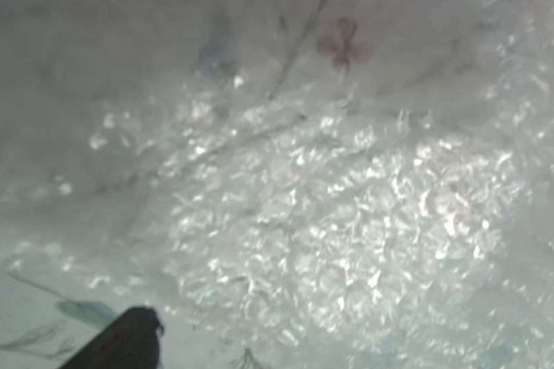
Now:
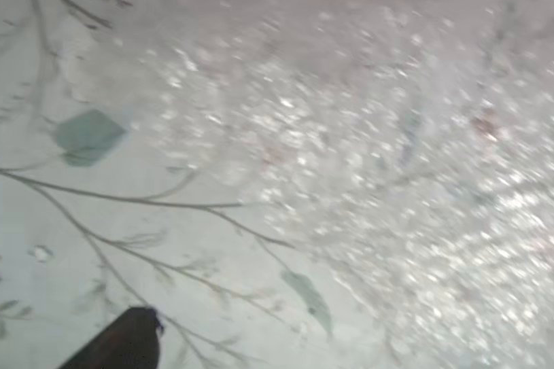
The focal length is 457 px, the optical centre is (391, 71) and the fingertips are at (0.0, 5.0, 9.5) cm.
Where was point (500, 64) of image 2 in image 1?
out of view
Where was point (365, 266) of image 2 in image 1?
[193, 282]
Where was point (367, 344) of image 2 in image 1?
[219, 363]
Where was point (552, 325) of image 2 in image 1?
[474, 300]
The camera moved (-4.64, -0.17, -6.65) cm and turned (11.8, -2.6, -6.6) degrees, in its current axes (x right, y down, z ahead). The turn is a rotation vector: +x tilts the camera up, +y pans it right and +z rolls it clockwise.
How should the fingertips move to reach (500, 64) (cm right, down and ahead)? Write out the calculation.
Same point in image 1: out of view, so can't triangulate
Depth ≈ 18.2 cm
Right of the camera = (x - centre x) × depth / focal length = (500 - 391) × 18.2 / 457 = 4.3 cm
Down from the camera = (y - centre y) × depth / focal length = (64 - 71) × 18.2 / 457 = -0.3 cm
From the fingertips = (right, down, depth) - fingertips = (4.3, -0.3, 18.2) - (0.0, 5.0, 9.5) = (4.3, -5.3, 8.7) cm
Between the fingers? no
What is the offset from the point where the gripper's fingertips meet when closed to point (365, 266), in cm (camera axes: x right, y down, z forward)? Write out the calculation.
Same point in image 1: (193, 282)
Lens distortion: small
Without the rotation = (193, 282) rotated by (-11.8, 2.6, 6.6) degrees = (164, 377)
Disparity in x = 164 - 365 = -201 px
Pixels from centre = 164 - 391 = -227 px
Depth = (focal length × move right - pixels from centre × move ahead) / disparity = (457 × (-4.64) - (-227) × (-6.65)) / (-201) = (-2120.48 - 1509.55) / (-201) = -3630.03 / (-201) = 18.1 cm
Right of the camera ≈ -1.0 cm
Down from the camera ≈ 7.2 cm
From the fingertips = (right, down, depth) - fingertips = (-1.0, 7.2, 18.1) - (0.0, 5.0, 9.5) = (-1.0, 2.2, 8.6) cm
Between the fingers? no
